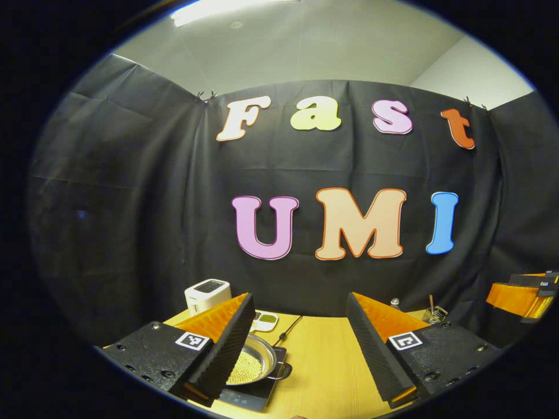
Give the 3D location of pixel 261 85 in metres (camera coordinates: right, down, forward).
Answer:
(-0.134, -0.810, 0.847)

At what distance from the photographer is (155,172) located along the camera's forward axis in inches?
29.01

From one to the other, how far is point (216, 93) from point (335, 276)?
1.325 metres

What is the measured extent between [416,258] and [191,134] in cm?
129.6

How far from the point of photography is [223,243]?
32.48 inches

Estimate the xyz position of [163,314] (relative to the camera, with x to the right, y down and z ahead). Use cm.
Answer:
(-64.3, 61.7, 69.6)

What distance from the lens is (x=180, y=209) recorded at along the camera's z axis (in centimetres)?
87.0

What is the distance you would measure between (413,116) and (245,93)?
883mm

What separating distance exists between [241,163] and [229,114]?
35.2 cm

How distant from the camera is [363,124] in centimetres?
64.7

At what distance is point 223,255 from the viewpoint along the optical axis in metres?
0.821

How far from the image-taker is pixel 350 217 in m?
0.634

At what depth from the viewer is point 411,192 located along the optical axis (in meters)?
0.584

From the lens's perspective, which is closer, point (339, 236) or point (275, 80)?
point (339, 236)

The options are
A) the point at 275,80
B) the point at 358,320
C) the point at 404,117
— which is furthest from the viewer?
the point at 275,80

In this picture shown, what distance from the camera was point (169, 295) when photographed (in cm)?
76.6

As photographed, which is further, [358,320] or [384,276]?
[384,276]
